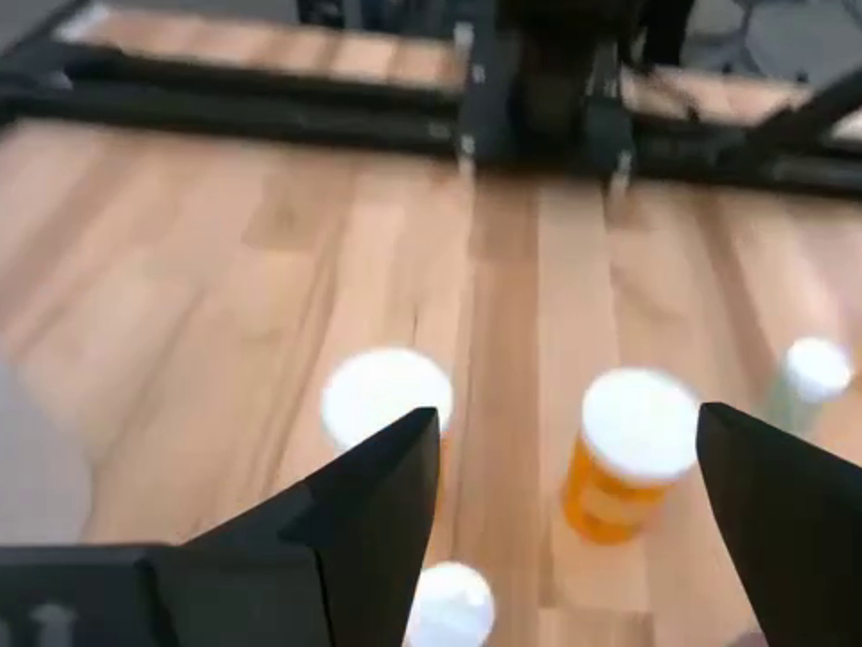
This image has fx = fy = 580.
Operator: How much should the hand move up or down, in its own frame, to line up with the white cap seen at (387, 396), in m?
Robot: 0.034 meters down.
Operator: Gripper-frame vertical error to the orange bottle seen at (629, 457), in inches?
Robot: 2.0 inches down.
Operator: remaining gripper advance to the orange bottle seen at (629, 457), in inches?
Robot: Approx. 2.8 inches.
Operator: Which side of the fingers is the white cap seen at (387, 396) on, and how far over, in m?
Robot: 0.053 meters to the left.
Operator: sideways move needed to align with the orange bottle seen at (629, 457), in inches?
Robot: 1.1 inches to the right.
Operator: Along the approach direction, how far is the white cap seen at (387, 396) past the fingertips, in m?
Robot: Approx. 0.083 meters.
